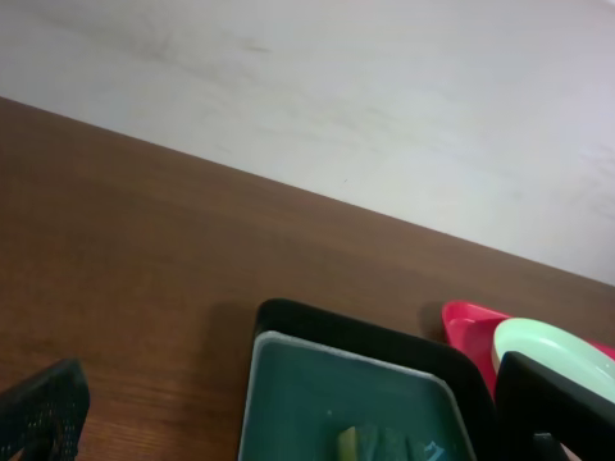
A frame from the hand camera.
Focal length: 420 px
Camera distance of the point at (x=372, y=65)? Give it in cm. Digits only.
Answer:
55.2
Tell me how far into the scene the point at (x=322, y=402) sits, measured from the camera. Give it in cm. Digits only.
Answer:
30.6
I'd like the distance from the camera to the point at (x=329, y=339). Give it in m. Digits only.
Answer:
0.353
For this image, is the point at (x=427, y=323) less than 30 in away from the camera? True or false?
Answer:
True.
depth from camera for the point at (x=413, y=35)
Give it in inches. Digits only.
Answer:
21.1
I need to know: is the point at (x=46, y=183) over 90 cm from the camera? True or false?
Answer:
False.
